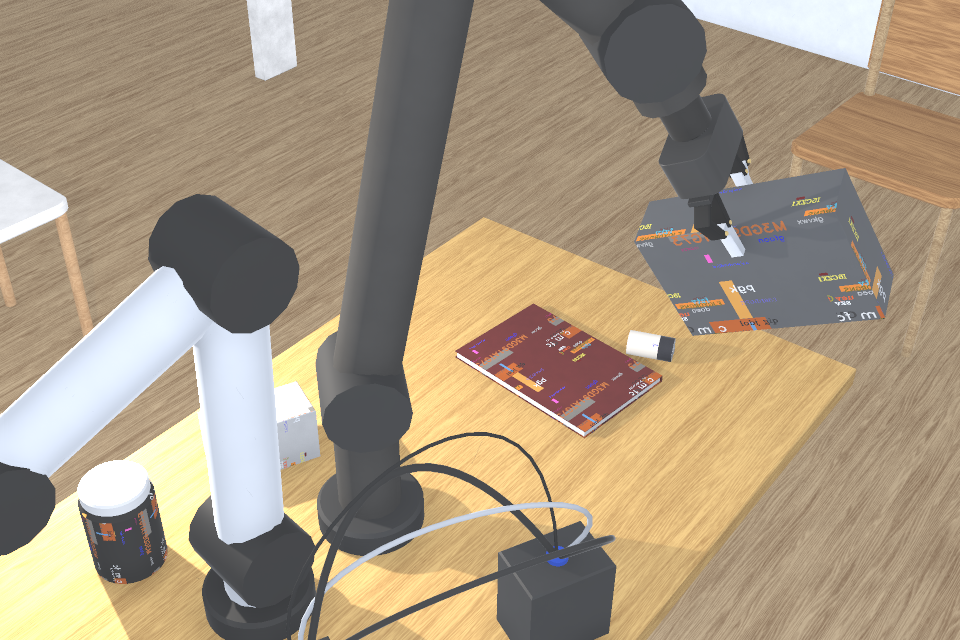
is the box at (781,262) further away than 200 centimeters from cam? no
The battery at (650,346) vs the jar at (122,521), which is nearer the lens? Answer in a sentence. The jar is closer.
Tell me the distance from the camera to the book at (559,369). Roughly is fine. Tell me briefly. Roughly 153 centimeters.
